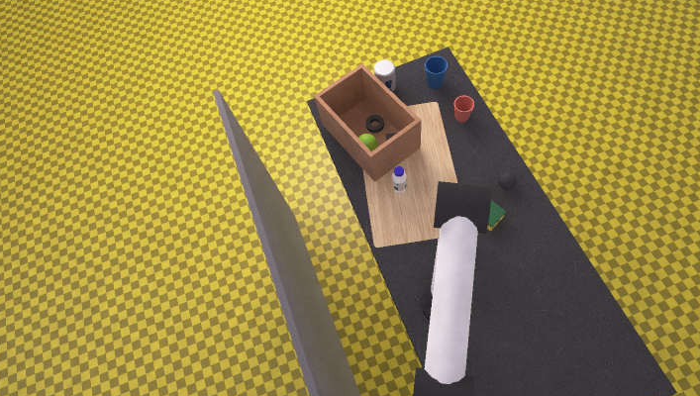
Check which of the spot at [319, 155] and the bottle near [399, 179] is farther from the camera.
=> the spot at [319, 155]
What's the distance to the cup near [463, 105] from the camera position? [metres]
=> approximately 1.57 metres
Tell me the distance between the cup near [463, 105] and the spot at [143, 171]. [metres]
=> approximately 1.99 metres
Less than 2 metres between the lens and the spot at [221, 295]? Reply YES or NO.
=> NO
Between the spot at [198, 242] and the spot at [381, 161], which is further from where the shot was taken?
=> the spot at [198, 242]
